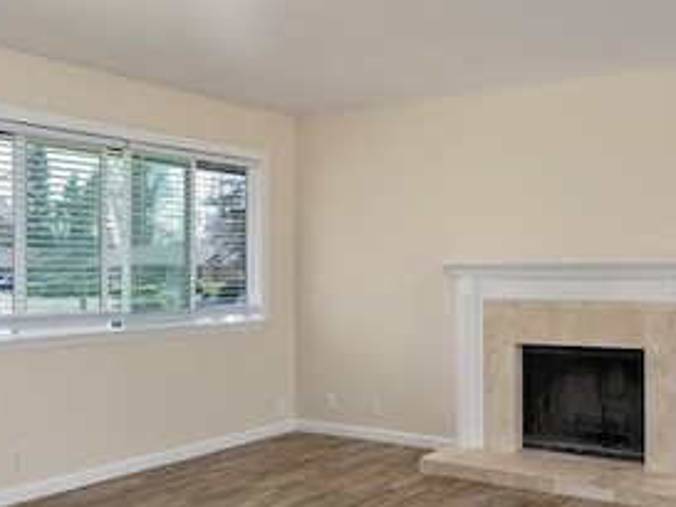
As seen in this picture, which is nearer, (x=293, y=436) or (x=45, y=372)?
(x=45, y=372)

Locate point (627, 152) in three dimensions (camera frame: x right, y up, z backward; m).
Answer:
(1.84, 0.64, -4.82)

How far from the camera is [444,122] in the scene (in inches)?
222

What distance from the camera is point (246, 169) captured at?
6.10 m

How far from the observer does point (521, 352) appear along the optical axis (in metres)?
5.17

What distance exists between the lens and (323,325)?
622 cm

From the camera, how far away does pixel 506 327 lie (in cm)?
515

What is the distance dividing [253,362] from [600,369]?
100 inches

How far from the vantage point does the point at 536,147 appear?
521cm

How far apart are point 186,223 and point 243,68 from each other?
1.27 meters

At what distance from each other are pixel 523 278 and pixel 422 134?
1.38 metres

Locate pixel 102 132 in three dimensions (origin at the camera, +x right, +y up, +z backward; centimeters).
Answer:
(-143, 74, -499)

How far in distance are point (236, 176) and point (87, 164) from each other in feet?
4.36

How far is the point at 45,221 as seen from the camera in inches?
186

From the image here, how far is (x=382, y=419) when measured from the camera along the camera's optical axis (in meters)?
5.90

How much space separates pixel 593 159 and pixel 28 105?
135 inches

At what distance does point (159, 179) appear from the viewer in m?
5.41

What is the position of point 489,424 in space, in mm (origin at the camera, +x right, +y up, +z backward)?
(1026, -1150, -5183)

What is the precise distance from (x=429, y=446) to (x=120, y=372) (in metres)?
2.20

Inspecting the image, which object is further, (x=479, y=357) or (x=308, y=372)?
(x=308, y=372)

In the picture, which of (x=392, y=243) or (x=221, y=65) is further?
(x=392, y=243)
